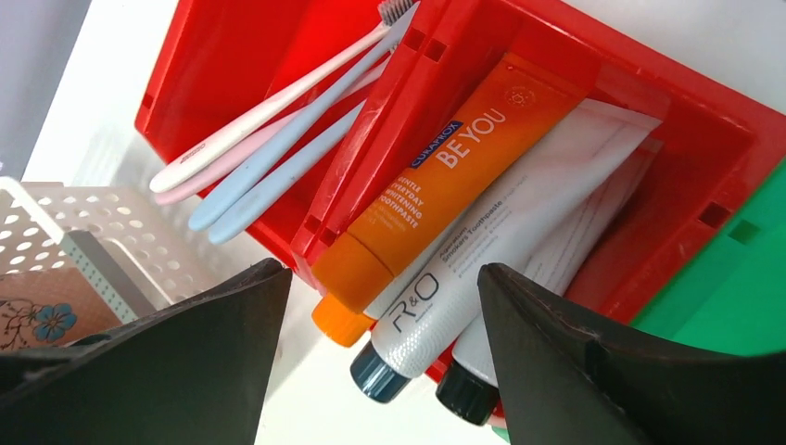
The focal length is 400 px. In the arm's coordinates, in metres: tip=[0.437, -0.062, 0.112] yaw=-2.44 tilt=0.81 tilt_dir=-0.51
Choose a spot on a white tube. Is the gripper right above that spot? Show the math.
White tube: at (492, 241)
Spot straight below the gripper: (395, 262)
Offset right in the picture ~ 0.036 m
Offset up in the picture ~ 0.007 m
Picture right, in the arm's axes = (cos(yaw), sin(yaw)) = (cos(-2.44), sin(-2.44)) = (-0.764, -0.645)
Picture up, in the arm's axes = (-sin(yaw), cos(yaw)) = (0.645, -0.764)
Move = offset right * picture right + offset up * picture up = 0.036 * (-0.764, -0.645) + 0.007 * (0.645, -0.764) = (-0.023, -0.029) m
Goal = tip + move = (0.437, -0.062) + (-0.023, -0.029) = (0.414, -0.091) m
Length of the move = sqrt((-0.023)**2 + (-0.029)**2) = 0.037 m
Lined up (within 0.02 m)? 0.037 >= 0.02, so no
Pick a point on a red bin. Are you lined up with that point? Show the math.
Red bin: at (232, 57)
Spot straight below the gripper: (395, 262)
Offset right in the picture ~ -0.113 m
Offset up in the picture ~ 0.101 m
Picture right, in the arm's axes = (cos(yaw), sin(yaw)) = (cos(-2.44), sin(-2.44)) = (-0.764, -0.645)
Picture up, in the arm's axes = (-sin(yaw), cos(yaw)) = (0.645, -0.764)
Move = offset right * picture right + offset up * picture up = -0.113 * (-0.764, -0.645) + 0.101 * (0.645, -0.764) = (0.151, -0.004) m
Goal = tip + move = (0.437, -0.062) + (0.151, -0.004) = (0.588, -0.066) m
Length of the move = sqrt(0.151**2 + (-0.004)**2) = 0.151 m
Lined up (within 0.02 m)? 0.151 >= 0.02, so no
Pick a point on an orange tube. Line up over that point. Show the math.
Orange tube: at (445, 176)
Spot straight below the gripper: (395, 262)
Offset right in the picture ~ 0.016 m
Offset up in the picture ~ 0.035 m
Picture right, in the arm's axes = (cos(yaw), sin(yaw)) = (cos(-2.44), sin(-2.44)) = (-0.764, -0.645)
Picture up, in the arm's axes = (-sin(yaw), cos(yaw)) = (0.645, -0.764)
Move = offset right * picture right + offset up * picture up = 0.016 * (-0.764, -0.645) + 0.035 * (0.645, -0.764) = (0.010, -0.037) m
Goal = tip + move = (0.437, -0.062) + (0.010, -0.037) = (0.447, -0.099) m
Length of the move = sqrt(0.010**2 + (-0.037)**2) = 0.038 m
Lined up before the move (within 0.02 m)? 0.038 >= 0.02, so no
